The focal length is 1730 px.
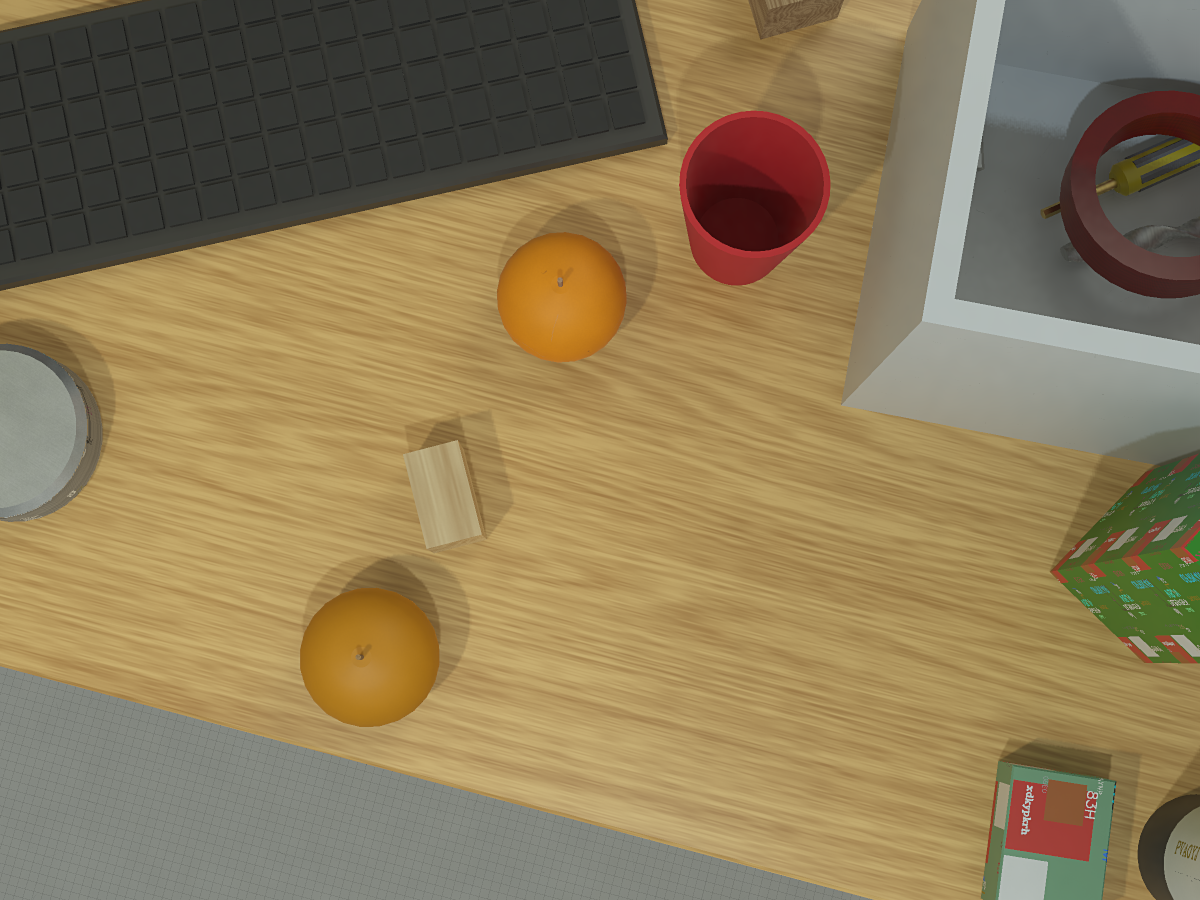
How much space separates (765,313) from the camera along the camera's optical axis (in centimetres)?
87.5

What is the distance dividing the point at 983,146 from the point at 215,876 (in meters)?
1.20

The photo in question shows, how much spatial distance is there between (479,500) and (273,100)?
0.23 metres

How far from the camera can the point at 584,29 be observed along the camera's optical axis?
2.872 feet

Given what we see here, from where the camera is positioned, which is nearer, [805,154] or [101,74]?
[805,154]

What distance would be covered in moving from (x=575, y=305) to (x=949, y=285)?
219 mm

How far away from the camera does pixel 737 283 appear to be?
868 mm

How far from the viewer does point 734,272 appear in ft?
2.71

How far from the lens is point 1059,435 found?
83.6 cm

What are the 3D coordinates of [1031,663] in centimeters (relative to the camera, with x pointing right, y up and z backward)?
(21.3, -10.6, -85.4)

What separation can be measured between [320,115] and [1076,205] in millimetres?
375

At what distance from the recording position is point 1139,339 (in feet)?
2.13

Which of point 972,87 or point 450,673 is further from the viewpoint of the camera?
point 450,673

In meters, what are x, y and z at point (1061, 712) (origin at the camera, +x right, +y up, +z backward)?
(0.227, -0.129, -0.852)

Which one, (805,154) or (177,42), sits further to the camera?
(177,42)

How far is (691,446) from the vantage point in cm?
86.7

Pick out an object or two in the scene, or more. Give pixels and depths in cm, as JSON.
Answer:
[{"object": "cup", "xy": [751, 194], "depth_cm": 87.1}, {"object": "block", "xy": [444, 497], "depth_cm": 82.7}]

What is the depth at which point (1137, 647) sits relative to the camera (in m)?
0.84
